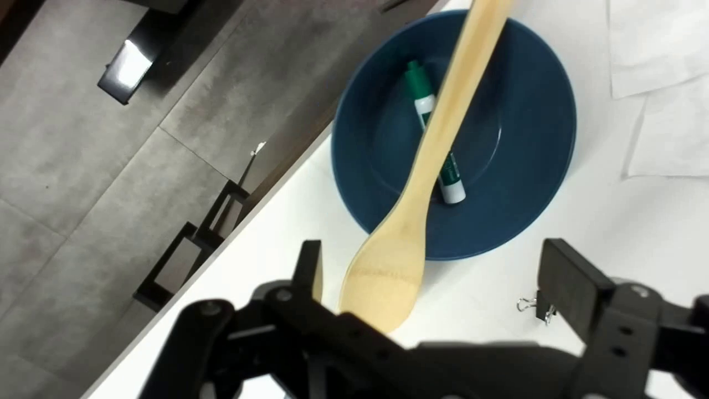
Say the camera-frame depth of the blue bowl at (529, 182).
33.7 cm.
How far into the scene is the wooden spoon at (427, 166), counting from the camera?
It's 28.2 cm away.
